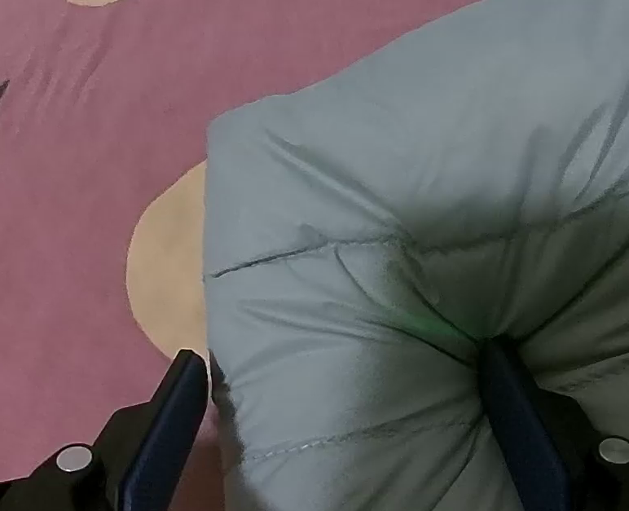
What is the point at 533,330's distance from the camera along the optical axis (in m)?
0.10

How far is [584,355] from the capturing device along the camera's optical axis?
98 millimetres

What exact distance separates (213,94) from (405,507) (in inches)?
6.74

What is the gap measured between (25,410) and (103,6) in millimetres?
251

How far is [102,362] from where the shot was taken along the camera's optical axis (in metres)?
0.14

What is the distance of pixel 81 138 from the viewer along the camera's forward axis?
197 millimetres

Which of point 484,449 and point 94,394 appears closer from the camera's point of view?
point 484,449

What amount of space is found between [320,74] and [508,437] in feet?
0.51

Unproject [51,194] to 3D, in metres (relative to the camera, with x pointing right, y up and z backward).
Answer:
(-0.107, 0.023, -0.181)

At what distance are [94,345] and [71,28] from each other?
222 millimetres

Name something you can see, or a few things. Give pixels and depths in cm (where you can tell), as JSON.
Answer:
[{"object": "puffy pale-green quilted jacket", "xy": [538, 174]}, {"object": "pink bed sheet", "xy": [10, 338], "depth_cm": 14.7}]

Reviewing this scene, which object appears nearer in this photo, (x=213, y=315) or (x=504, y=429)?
(x=504, y=429)

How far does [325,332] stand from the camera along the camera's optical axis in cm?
10.8

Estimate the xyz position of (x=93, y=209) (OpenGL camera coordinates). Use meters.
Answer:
(-0.083, 0.016, -0.174)

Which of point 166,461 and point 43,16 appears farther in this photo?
point 43,16

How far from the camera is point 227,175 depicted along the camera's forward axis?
133 mm

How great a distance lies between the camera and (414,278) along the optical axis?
0.11 metres

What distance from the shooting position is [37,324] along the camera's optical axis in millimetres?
149
